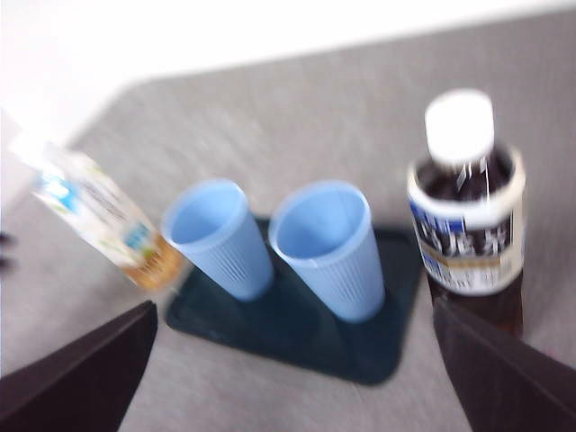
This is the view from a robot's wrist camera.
lateral offset of the dark tea bottle at (467, 225) from the gripper fingers?
A: 8.7 cm left
B: 8.7 cm right
B: 8.7 cm right
Is the gripper going to be short of the dark tea bottle at (467, 225) even after moving 4 cm in the direction it points?
A: Yes
B: No
A: Yes
